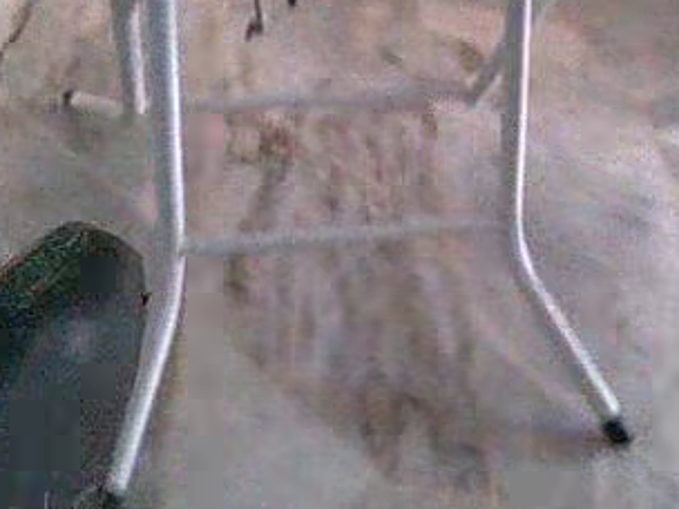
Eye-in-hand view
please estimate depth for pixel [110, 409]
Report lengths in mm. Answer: 93 mm from the camera.
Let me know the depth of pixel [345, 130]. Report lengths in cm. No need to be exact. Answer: It's about 118 cm away.
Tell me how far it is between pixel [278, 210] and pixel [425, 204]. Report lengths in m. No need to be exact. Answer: About 0.18 m, straight-line.
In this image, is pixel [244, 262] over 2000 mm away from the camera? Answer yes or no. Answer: No
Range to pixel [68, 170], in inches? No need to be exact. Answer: Around 43 in.
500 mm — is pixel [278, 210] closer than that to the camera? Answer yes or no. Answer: No
